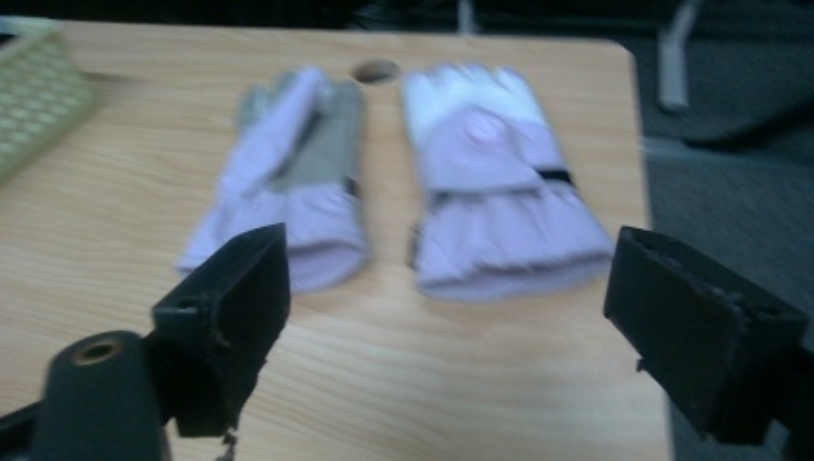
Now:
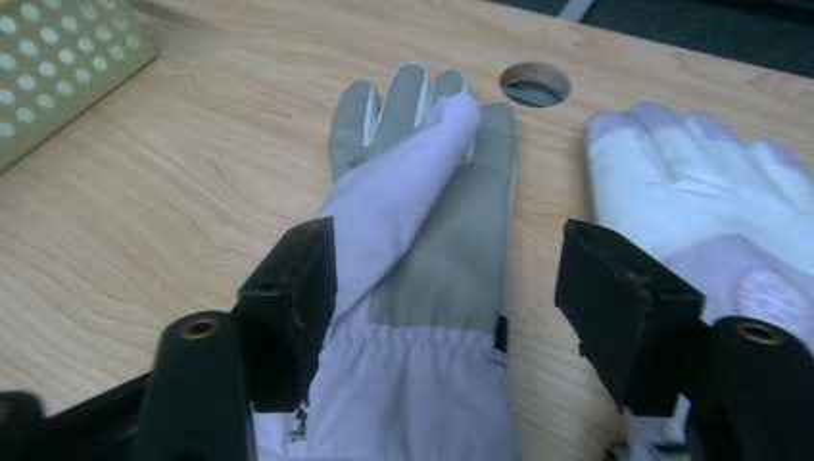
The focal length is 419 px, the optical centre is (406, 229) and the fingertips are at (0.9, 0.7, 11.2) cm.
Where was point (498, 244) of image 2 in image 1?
[345, 146]
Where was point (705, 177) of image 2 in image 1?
[461, 86]
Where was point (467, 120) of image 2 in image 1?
[313, 80]
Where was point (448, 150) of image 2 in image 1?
[302, 98]
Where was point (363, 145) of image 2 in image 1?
[254, 114]
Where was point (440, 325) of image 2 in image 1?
[309, 185]
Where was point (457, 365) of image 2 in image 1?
[320, 199]
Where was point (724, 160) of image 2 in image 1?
[474, 77]
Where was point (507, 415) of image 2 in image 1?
[351, 214]
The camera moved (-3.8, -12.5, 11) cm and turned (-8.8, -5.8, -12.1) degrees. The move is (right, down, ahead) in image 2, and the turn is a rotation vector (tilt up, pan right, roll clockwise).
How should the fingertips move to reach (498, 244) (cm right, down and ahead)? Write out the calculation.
Match in image 1: (345, 146)
Lens distortion: small
Corrected for the turn = (345, 146) rotated by (8.8, 5.8, 12.1) degrees = (412, 71)
Shift in y = 71 - 244 = -173 px
Pixels from centre = 71 - 229 = -158 px
Depth = (focal length * move down - pixels from centre * move ahead) / shift = (419 * (-12.5) - (-158) * 11) / (-173) = (-5237.5 - (-1738)) / (-173) = -3499.5 / (-173) = 20.2 cm
Right of the camera = (x - centre x) * depth / focal length = (498 - 406) * 20.2 / 419 = 4.4 cm
Down from the camera = (y - centre y) * depth / focal length = (244 - 229) * 20.2 / 419 = 0.7 cm
Offset = (right, down, depth) - fingertips = (4.4, 0.7, 20.2) - (0.9, 0.7, 11.2) = (3.5, 0.0, 9.0) cm
Would closing now pinch that exact spot? no
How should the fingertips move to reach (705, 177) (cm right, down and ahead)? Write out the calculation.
Match in image 1: (461, 86)
Lens distortion: small
Corrected for the turn = (461, 86) rotated by (8.8, 5.8, 12.1) degrees = (549, 27)
Shift in x = 549 - 705 = -156 px
Pixels from centre = 549 - 406 = 143 px
Depth = (focal length * move right - pixels from centre * move ahead) / shift = (419 * (-3.8) - 143 * 11) / (-156) = (-1592.2 - 1573) / (-156) = -3165.2 / (-156) = 20.3 cm
Right of the camera ≈ 14.7 cm
Down from the camera ≈ -2.6 cm
Offset = (right, down, depth) - fingertips = (14.7, -2.6, 20.3) - (0.9, 0.7, 11.2) = (13.8, -3.3, 9.1) cm
Would closing now pinch that exact spot? no
